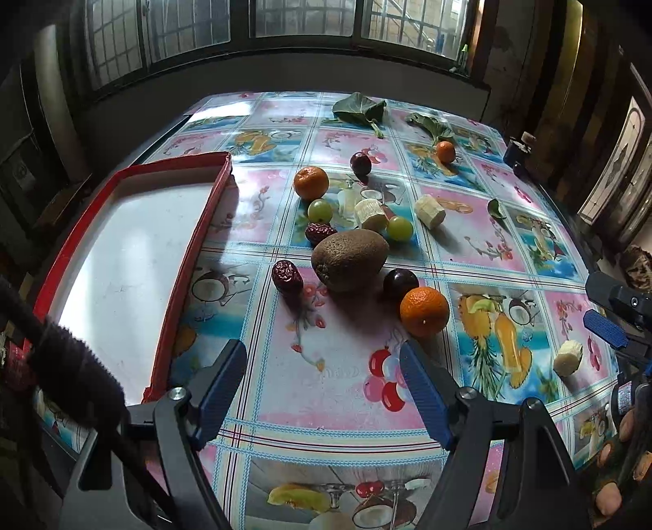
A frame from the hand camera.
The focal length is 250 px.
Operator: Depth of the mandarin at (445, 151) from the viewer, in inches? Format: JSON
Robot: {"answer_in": 13.0}
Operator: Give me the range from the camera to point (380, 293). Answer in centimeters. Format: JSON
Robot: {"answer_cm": 19.9}
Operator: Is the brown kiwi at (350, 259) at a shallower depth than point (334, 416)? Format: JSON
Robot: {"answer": false}
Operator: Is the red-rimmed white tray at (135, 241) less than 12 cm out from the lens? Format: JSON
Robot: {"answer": false}
